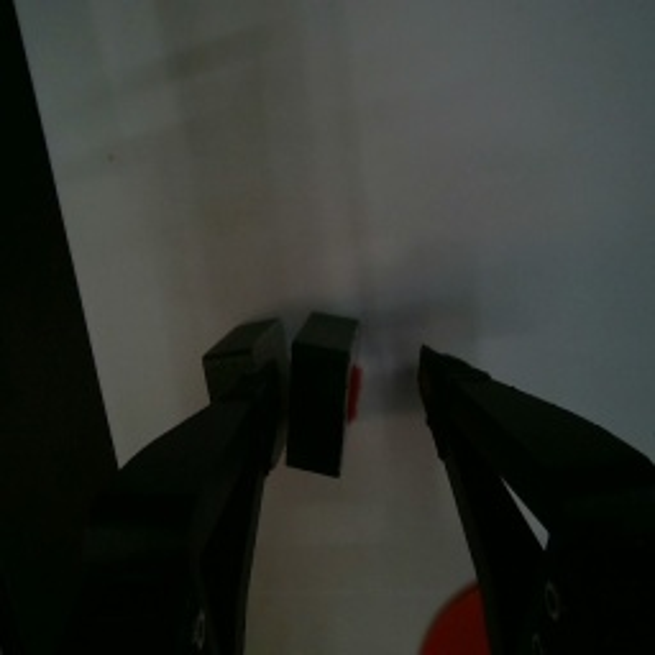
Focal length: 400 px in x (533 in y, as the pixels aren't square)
Let me know the depth of the surface at (443, 538). Answer: 7.1 in.
Along the viewing direction, how far away is the surface at (372, 88)? Answer: 6.1 in.
Given the surface at (131, 433) and the smooth white board seen at (385, 180), return the one closer to the camera. Answer: The smooth white board seen at (385, 180).
Measure how far the smooth white board seen at (385, 180) and the surface at (443, 538) are from each other. Answer: 4.8 in.
what is distance of the surface at (446, 70) to the camera Answer: 6.0 in.
Please tell me the depth of the surface at (446, 502) as seen from the camera. Answer: 7.0 in.
What is the distance between the surface at (131, 433) and the surface at (589, 351), measured point to point? Answer: 8.1 in.
what's the real distance the surface at (446, 502) to the surface at (507, 57) Answer: 5.4 in.
